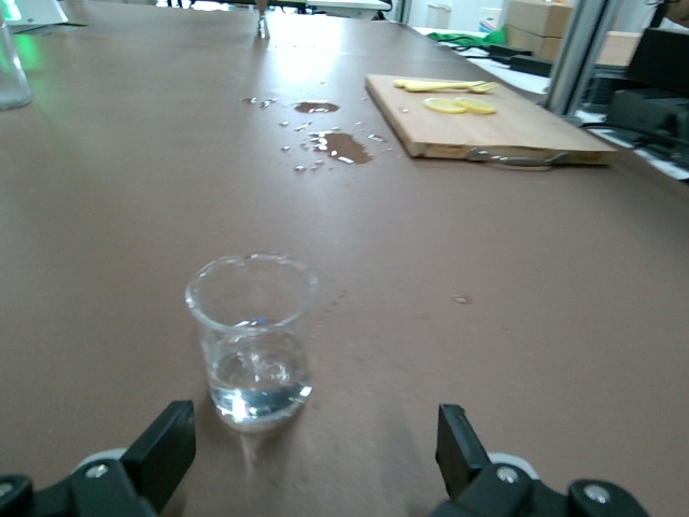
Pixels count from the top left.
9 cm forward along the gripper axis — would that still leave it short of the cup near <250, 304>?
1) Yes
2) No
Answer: 2
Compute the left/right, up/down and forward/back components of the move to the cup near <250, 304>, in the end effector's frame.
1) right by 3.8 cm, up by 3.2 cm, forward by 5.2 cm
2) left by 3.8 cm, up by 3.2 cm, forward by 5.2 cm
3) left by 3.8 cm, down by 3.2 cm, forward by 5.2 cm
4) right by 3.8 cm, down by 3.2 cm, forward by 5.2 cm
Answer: 2
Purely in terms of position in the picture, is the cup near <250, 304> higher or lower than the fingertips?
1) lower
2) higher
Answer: 2
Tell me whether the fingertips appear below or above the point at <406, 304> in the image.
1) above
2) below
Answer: 2
